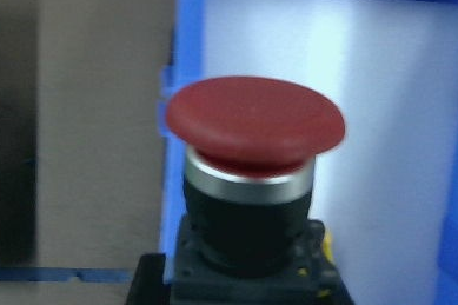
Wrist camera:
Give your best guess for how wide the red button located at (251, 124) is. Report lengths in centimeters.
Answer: About 4 cm
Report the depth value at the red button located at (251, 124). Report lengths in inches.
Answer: About 5 in
